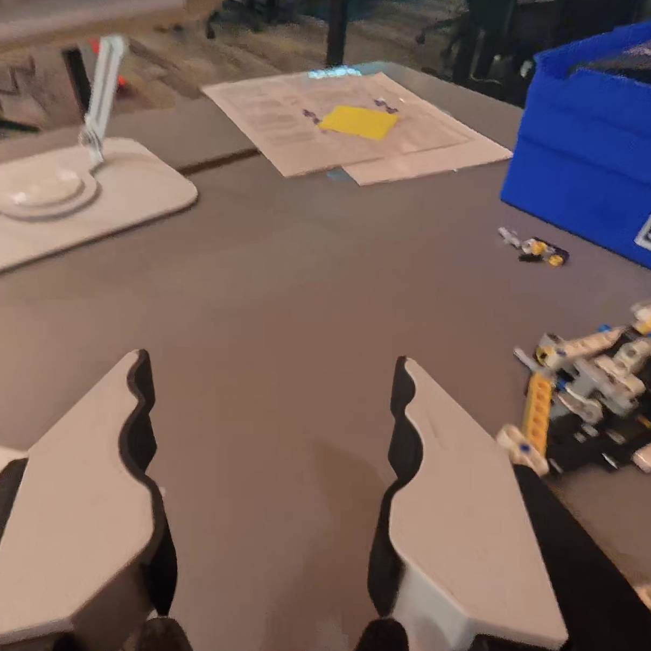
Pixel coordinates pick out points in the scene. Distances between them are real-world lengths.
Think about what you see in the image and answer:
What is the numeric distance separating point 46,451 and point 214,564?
11.6cm

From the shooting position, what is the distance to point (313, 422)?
230mm

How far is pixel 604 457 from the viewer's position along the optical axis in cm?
22.3

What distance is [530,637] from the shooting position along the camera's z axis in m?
0.057

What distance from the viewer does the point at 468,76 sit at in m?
3.119

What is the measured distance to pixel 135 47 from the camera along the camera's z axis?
339.9cm

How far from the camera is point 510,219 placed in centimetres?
40.9

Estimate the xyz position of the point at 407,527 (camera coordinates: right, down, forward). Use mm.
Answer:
(14, 36, 72)

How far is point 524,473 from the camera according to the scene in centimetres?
8.8

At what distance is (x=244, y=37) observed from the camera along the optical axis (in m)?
3.746

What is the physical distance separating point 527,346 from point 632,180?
6.03 inches

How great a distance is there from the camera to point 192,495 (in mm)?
190

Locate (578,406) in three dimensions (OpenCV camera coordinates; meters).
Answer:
(0.124, 0.044, 0.226)

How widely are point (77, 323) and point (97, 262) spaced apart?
0.069 m

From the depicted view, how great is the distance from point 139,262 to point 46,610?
0.998ft

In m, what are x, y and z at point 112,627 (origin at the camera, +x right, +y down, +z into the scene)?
(-0.032, 0.045, 0.055)
